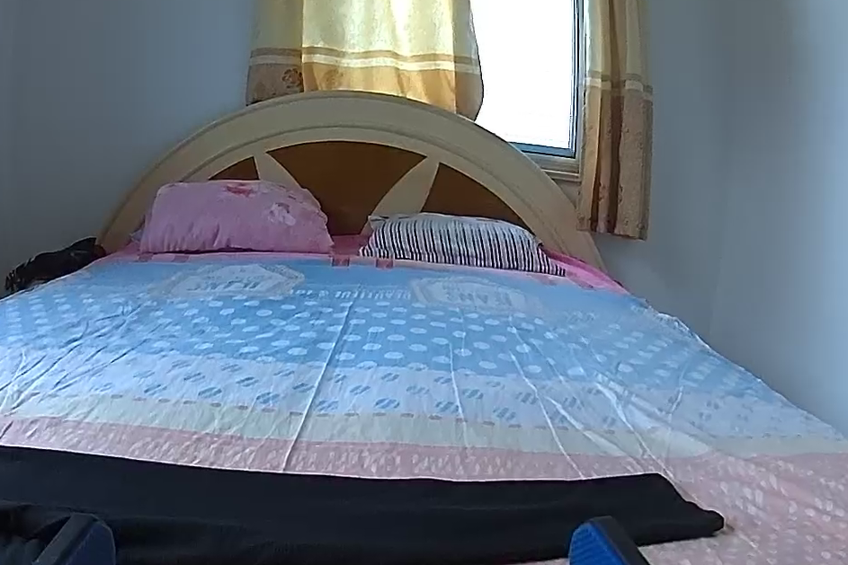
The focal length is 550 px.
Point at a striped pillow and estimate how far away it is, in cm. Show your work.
Position in the image: (435, 238)
Opposite edges: (371, 232), (540, 248)
Apparent size = √((540 - 371)² + (248 - 232)²) = 170 px
True size ≈ 53.8 cm
Depth = focal length × true size / apparent size = 550 × 53.8 / 170 = 174.1 cm
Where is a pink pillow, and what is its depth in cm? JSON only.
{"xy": [210, 214], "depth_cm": 160.9}
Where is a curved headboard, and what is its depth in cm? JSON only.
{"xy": [366, 154], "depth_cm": 190.4}
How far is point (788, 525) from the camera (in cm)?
39.6
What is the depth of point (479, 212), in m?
1.933
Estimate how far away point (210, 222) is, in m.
1.602
